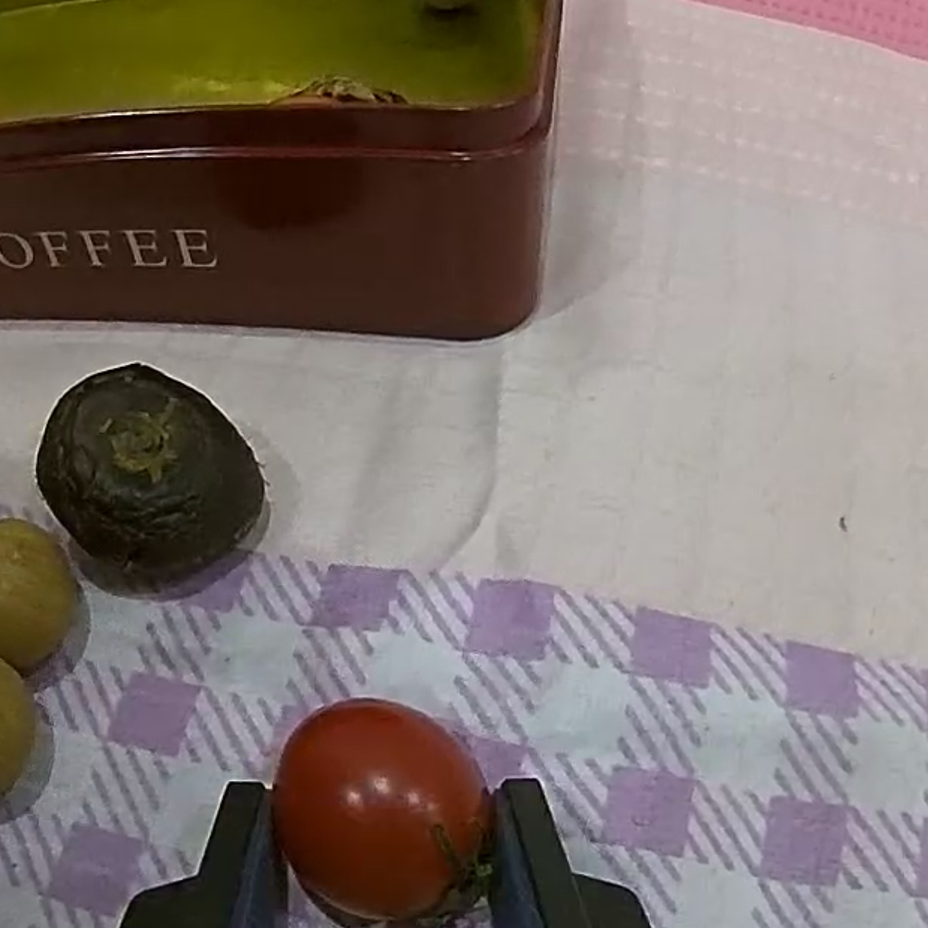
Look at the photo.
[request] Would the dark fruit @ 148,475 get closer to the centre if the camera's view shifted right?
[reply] no
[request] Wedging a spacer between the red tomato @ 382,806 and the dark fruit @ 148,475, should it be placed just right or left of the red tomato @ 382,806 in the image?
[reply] left
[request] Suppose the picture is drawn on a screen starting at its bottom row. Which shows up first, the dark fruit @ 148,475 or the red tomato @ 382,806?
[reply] the red tomato
